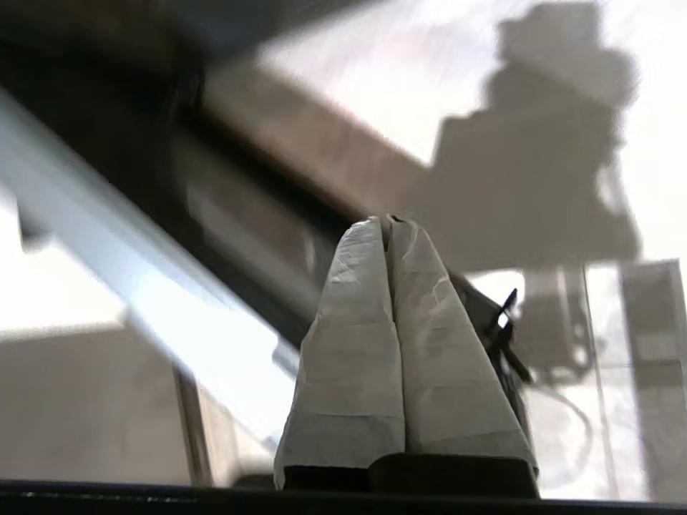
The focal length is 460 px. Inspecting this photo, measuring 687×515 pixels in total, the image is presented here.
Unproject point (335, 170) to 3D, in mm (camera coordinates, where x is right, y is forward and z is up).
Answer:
(-7, 419, 79)

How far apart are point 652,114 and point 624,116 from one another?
0.056ft

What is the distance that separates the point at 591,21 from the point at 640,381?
276 mm

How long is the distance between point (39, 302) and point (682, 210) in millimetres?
708

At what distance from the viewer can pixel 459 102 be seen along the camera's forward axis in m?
0.371

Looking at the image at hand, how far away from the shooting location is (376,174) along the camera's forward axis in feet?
1.329

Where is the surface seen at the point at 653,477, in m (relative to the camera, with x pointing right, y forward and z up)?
(0.251, 0.369, -0.178)

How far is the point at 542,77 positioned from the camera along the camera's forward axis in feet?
1.136

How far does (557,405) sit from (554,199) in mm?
176

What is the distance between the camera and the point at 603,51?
32.9 cm

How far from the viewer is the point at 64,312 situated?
584mm

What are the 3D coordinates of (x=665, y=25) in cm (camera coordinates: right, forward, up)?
(22.1, 31.4, 15.9)

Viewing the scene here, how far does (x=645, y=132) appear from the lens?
32.6cm

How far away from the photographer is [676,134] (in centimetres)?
31.9

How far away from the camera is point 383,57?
0.389m

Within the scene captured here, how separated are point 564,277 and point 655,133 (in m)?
0.120

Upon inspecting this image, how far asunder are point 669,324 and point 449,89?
24.7cm

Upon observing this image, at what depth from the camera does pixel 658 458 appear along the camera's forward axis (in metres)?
0.365
